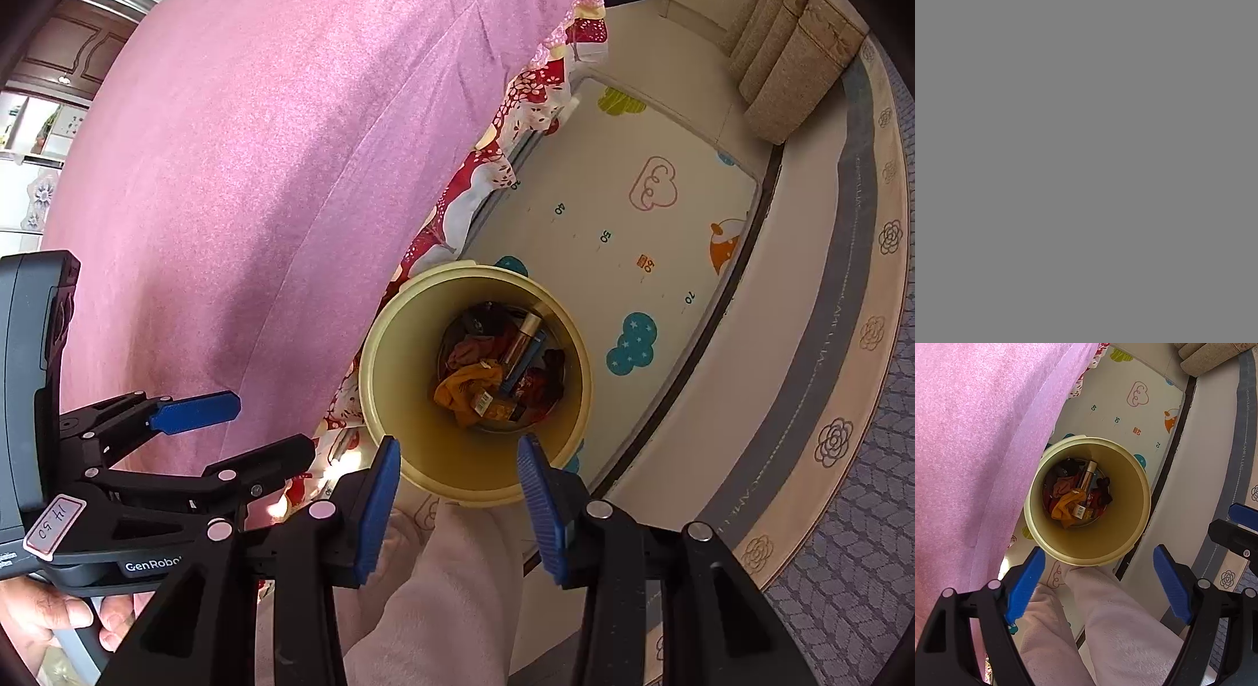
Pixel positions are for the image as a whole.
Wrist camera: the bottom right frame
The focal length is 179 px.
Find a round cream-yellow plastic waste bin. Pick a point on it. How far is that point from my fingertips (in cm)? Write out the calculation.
Where the fingertips would meet: pixel (1098, 549), depth ~ 13.1 cm
Round cream-yellow plastic waste bin: pixel (1122, 541), depth ~ 43.8 cm
Ahead = object depth - fingertip depth = 43.8 - 13.1 = 30.7 cm
Right of the fingertips ~ 5.8 cm
Down from the fingertips ~ 6.1 cm
Distance = sqrt(ahead**2 + right**2 + down**2) = sqrt(30.7**2 + 5.8**2 + 6.1**2) = 31.8 cm
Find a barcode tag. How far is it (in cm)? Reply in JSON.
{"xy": [1078, 511], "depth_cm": 51.2}
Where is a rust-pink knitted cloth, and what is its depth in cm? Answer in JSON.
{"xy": [1061, 489], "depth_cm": 51.2}
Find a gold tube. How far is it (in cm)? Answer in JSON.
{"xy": [1087, 475], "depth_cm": 56.6}
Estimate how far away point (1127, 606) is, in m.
0.36
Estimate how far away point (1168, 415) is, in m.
0.69
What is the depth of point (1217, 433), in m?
0.47
